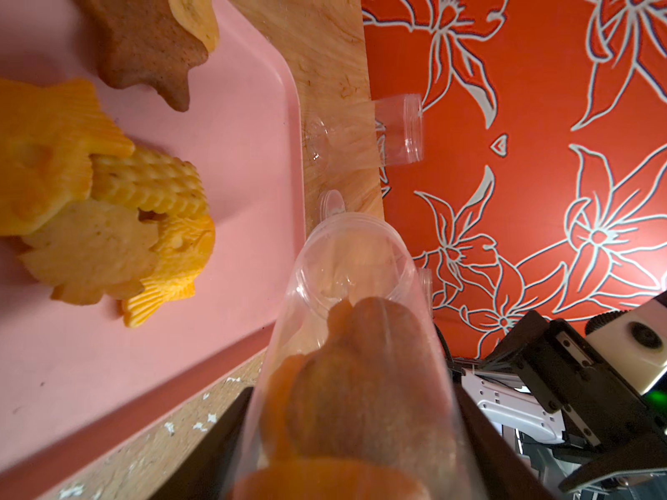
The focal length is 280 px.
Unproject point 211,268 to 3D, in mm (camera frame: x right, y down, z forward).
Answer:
(-75, 11, 180)

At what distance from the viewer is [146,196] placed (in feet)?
0.393

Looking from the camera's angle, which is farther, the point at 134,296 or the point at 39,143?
the point at 134,296

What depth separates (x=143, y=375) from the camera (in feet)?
0.466

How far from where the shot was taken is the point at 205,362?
175mm

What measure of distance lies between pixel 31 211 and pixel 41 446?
82mm

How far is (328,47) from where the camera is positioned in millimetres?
363

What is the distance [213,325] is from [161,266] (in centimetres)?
5.9

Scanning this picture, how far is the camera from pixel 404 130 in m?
0.282

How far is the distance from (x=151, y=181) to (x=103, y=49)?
5.3cm

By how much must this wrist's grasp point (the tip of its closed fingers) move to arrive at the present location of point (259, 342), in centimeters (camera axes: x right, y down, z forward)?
(-6.0, 1.6, 11.6)

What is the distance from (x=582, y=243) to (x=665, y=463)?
547mm

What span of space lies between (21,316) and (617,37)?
2.594ft

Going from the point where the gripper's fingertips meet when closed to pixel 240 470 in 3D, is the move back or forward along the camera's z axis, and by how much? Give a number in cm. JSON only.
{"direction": "back", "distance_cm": 2.1}

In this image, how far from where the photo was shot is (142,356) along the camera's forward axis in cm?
14.2

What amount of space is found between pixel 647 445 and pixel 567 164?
0.527 metres

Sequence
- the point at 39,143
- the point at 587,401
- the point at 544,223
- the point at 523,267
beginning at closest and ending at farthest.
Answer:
the point at 39,143, the point at 587,401, the point at 544,223, the point at 523,267

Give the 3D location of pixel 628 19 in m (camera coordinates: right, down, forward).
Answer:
(0.505, -0.369, 0.438)

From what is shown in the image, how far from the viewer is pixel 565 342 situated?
0.265 metres

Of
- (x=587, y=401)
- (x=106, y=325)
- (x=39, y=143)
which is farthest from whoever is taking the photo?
(x=587, y=401)

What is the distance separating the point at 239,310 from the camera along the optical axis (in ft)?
0.665

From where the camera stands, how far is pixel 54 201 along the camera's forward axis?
0.300 ft

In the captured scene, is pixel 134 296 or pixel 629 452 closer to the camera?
pixel 134 296

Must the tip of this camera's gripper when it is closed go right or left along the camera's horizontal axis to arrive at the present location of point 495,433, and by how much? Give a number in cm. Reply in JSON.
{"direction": "right", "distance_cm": 3.6}

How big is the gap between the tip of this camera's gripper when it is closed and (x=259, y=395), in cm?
3.2

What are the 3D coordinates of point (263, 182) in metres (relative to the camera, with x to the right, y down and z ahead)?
(-0.055, -0.052, 0.229)

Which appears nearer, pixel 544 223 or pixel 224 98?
pixel 224 98
